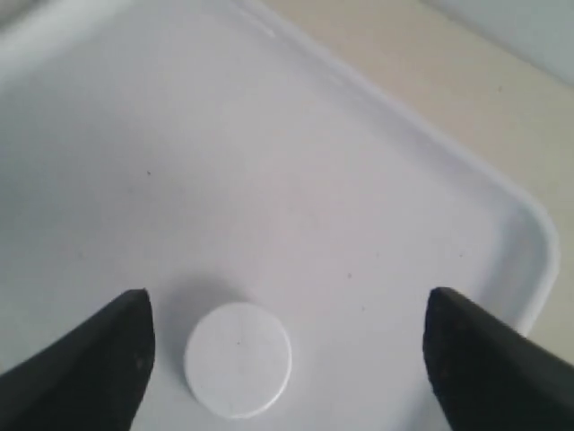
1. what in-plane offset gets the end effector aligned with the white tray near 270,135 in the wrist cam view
About 8 mm to the left and 21 mm up.
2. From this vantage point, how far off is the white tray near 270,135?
Close to 239 mm.
